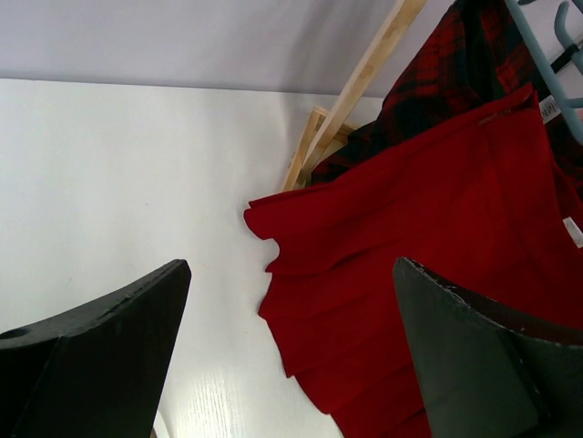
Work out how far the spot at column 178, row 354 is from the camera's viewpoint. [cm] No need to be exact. Depth: 47 cm.
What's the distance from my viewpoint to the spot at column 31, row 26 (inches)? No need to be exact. It's 19 in away.
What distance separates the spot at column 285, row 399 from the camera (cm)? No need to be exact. Close to 49 cm.
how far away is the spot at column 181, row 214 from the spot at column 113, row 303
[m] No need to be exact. Just about 0.46 m.
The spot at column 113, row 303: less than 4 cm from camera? Nope.
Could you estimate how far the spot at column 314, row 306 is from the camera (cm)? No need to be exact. Its depth is about 51 cm.
